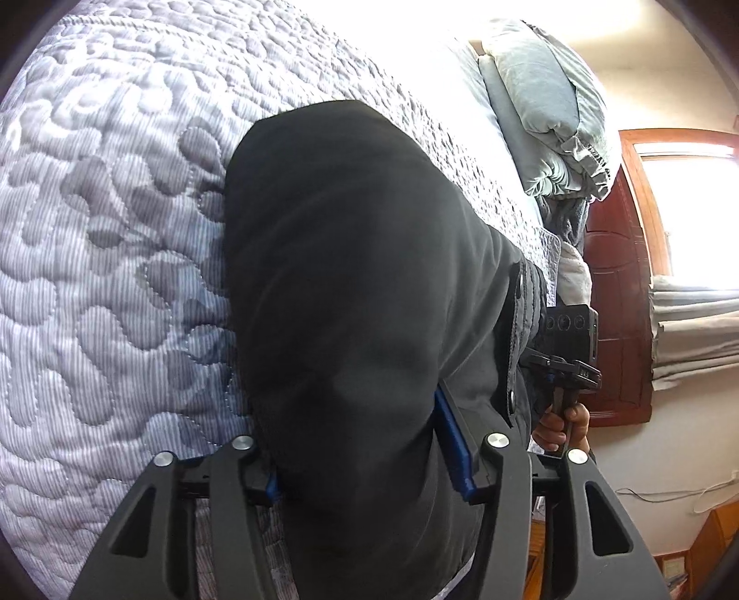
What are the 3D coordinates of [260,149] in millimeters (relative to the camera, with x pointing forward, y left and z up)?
(98, 46, 69)

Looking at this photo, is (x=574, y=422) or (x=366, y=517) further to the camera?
(x=574, y=422)

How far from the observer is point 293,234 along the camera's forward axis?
8.6 centimetres

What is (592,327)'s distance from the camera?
0.276 metres

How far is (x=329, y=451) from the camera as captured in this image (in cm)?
7.5

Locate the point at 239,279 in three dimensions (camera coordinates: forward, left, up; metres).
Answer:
(0.096, 0.048, 0.013)

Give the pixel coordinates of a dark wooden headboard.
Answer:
(614, 286)

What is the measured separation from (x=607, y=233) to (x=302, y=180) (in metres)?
1.628

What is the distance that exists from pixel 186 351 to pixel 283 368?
5.0cm

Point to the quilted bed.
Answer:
[106, 222]

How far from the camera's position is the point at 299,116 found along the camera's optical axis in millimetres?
95

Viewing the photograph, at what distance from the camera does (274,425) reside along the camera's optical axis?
0.270 feet

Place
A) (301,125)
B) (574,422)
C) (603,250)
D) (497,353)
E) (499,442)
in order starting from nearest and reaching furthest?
(499,442) < (301,125) < (497,353) < (574,422) < (603,250)

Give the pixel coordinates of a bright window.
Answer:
[693, 203]

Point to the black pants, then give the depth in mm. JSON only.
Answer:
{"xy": [351, 296], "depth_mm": 81}

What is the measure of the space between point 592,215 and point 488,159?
110.4cm

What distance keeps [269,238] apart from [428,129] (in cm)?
34.0

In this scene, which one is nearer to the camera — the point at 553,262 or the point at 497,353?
the point at 497,353

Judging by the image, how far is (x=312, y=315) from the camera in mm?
81

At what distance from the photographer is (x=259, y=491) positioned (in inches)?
2.44

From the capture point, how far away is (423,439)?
9.1cm
